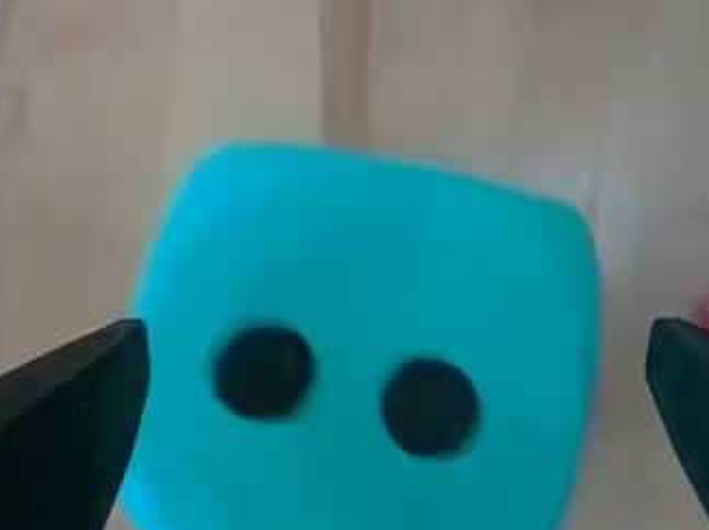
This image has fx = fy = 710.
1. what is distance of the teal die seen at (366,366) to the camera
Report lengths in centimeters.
10.9 centimeters
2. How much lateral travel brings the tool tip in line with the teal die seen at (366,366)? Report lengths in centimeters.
left by 0.6 centimeters
